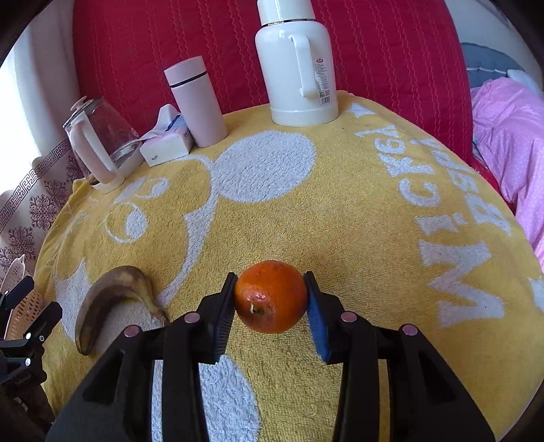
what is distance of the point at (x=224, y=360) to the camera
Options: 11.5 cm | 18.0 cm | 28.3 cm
11.5 cm
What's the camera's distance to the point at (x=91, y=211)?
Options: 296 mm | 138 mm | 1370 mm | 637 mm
296 mm
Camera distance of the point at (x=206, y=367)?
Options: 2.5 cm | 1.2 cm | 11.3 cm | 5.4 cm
11.3 cm
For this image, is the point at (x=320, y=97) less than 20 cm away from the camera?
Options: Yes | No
No
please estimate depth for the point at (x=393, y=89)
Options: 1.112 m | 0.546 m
0.546 m
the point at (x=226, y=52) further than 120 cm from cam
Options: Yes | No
No
